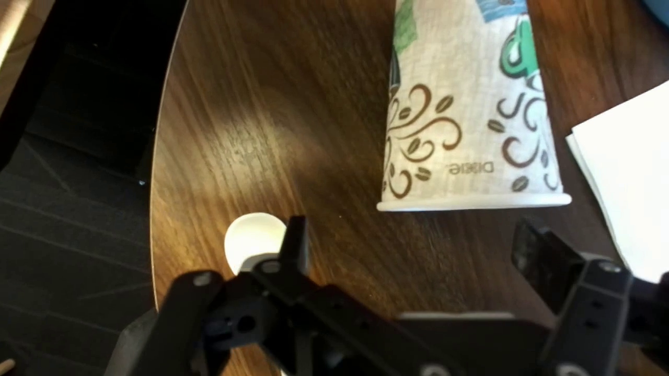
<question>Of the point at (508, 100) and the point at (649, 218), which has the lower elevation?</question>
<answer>The point at (649, 218).</answer>
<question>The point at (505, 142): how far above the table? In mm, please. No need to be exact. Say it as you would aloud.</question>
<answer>Eighty-two millimetres.</answer>
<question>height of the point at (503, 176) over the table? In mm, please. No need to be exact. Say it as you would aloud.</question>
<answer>Eighty-four millimetres.</answer>
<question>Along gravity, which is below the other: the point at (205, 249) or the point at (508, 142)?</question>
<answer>The point at (205, 249).</answer>
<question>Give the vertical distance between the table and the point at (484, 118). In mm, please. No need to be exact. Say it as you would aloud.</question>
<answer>Seventy-eight millimetres.</answer>
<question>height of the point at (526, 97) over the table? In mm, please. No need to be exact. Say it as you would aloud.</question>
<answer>Seventy-nine millimetres.</answer>
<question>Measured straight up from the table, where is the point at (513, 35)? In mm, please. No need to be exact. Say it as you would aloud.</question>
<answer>Seventy-five millimetres.</answer>
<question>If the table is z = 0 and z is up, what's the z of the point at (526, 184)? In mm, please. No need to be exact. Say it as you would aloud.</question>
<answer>Eighty-six millimetres.</answer>
